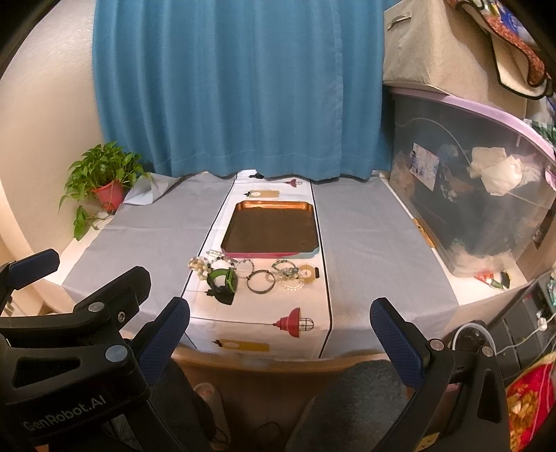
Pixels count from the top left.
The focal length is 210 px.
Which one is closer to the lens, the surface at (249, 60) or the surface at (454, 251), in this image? The surface at (454, 251).
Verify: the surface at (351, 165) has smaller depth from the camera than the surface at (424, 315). No.
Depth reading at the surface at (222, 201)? 0.765 m.
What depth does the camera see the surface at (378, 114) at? 0.642 m.
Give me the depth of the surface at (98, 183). 0.640 m.
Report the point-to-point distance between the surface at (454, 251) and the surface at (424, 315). 0.211 m.
